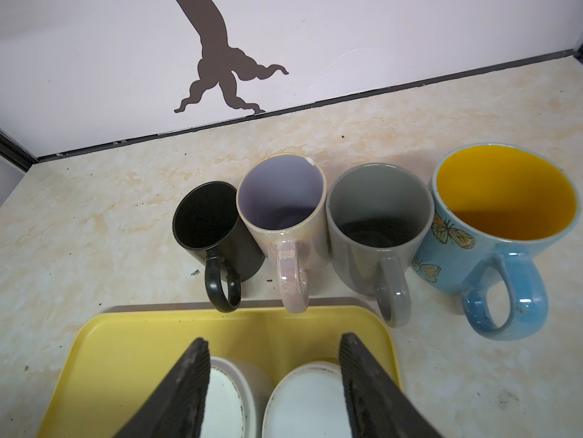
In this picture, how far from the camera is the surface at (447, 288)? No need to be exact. Roughly 25 cm.
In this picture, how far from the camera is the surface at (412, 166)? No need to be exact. Roughly 35 cm.
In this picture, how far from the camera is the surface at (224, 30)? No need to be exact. Roughly 40 cm.
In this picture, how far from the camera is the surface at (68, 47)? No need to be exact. Roughly 41 cm.
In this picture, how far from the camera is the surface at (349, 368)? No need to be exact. Roughly 9 cm.
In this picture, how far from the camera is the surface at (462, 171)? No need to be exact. Roughly 23 cm.
